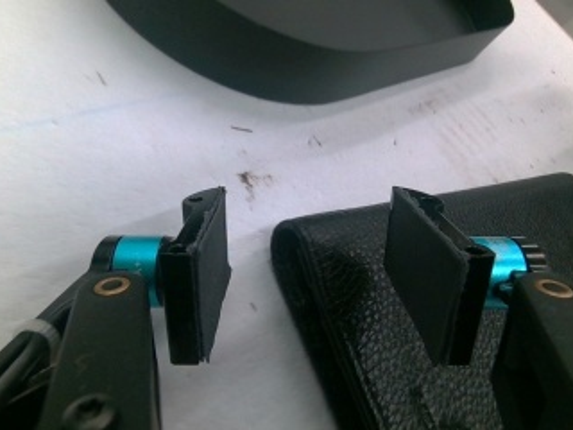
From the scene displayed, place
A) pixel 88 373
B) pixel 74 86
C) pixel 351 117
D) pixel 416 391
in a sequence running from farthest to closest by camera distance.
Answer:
pixel 351 117
pixel 74 86
pixel 416 391
pixel 88 373

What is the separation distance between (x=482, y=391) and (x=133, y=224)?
0.103 m

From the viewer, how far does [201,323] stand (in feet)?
0.227

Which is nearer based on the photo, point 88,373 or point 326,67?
point 88,373

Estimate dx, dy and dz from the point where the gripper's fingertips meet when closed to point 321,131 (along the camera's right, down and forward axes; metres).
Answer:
(0.009, -0.042, 0.050)

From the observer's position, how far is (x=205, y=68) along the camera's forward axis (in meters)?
0.144

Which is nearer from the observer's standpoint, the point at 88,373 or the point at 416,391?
the point at 88,373

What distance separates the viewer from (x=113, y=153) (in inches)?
4.51

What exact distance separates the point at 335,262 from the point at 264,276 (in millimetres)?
27

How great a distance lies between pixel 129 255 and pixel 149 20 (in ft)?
0.344

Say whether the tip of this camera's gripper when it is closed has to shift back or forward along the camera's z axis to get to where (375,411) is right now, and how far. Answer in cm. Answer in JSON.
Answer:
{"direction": "back", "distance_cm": 2.5}

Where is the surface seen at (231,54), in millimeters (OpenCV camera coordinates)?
(-20, -57, 138)

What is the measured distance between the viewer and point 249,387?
0.330ft

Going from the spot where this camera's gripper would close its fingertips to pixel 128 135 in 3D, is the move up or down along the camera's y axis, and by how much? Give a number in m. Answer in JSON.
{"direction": "up", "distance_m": 0.032}

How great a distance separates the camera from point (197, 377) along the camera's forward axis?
9.6 cm

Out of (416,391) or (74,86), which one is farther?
(74,86)

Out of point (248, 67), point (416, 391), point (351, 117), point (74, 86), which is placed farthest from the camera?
point (351, 117)

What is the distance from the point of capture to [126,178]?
0.113 m

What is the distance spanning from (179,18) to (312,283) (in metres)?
0.099

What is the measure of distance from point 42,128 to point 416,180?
0.480 ft

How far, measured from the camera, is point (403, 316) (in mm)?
103

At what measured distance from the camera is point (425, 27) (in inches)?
10.43

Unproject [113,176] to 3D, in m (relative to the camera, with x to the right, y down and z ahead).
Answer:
(-0.050, -0.011, 0.111)

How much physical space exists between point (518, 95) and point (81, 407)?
1.074ft

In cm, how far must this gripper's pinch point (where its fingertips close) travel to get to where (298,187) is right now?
3.4

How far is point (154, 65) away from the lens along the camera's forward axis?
139mm

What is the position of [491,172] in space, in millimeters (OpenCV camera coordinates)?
(110, -23, 213)
